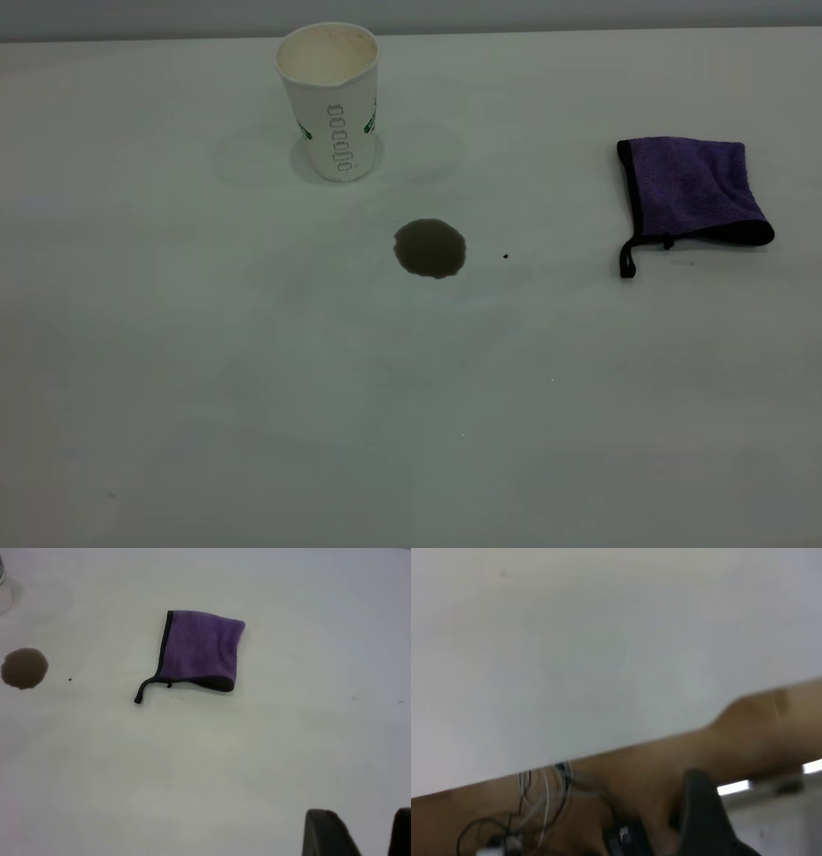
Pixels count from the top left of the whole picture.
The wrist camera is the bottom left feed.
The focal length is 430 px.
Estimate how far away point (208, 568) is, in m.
0.67
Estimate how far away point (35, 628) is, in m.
0.60
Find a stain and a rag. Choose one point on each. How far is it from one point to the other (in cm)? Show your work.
Stain: at (23, 667), depth ≈ 57.3 cm
Rag: at (200, 651), depth ≈ 57.9 cm
Difference in the image plane ≈ 23.5 cm
Depth difference = 57.9 - 57.3 = 0.6 cm
Straight-line distance = sqrt(difference in the image plane^2 + depth difference^2) = sqrt(23.5^2 + 0.6^2) = 23.5 cm
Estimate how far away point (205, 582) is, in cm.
65.7
